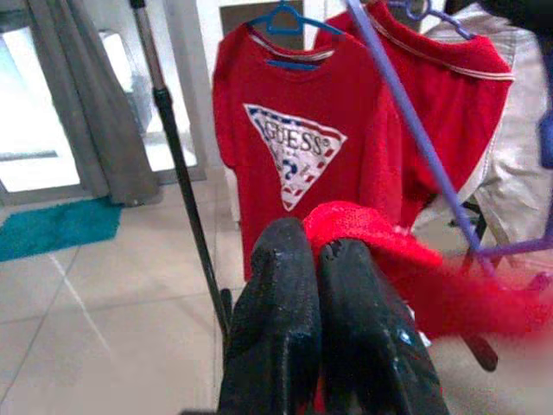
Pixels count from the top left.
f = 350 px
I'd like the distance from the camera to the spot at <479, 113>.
58.0 cm
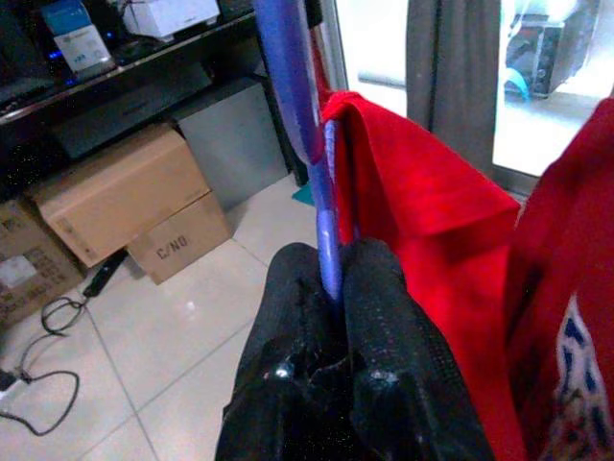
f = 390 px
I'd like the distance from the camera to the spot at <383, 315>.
6.4 cm
